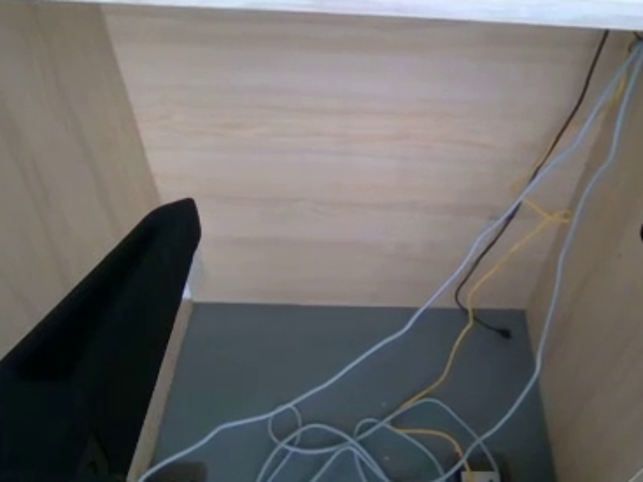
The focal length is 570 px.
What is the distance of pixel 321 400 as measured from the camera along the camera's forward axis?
117.1cm

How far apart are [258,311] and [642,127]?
0.837 m

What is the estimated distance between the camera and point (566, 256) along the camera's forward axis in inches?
40.78

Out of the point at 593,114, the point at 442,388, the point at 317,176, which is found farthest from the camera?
the point at 442,388

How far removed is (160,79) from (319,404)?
0.658 metres

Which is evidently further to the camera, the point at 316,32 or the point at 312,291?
the point at 312,291

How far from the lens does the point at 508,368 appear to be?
3.899ft

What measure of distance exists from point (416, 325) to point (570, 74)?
24.35 inches

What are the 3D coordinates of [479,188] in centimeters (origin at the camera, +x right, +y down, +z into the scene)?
(28.1, -9.2, 102.5)

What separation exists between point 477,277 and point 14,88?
871 mm

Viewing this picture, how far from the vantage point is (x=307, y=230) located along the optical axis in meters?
1.138

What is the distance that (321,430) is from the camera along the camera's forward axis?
113.3 centimetres

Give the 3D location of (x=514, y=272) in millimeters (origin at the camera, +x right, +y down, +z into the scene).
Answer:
(396, 66, 1175)

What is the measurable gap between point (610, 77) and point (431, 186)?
33.9cm

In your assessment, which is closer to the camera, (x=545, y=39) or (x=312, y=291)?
(x=545, y=39)

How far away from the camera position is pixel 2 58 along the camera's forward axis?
0.638m

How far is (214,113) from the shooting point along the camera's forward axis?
0.957 metres

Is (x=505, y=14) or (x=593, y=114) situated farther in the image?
(x=593, y=114)

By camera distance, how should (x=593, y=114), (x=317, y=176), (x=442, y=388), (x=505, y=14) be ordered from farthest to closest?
(x=442, y=388)
(x=317, y=176)
(x=593, y=114)
(x=505, y=14)

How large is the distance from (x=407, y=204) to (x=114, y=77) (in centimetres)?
51.6

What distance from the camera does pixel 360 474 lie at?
1083mm

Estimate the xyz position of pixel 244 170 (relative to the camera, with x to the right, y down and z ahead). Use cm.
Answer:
(-12.8, -12.0, 104.2)

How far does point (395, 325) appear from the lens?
126.4 centimetres
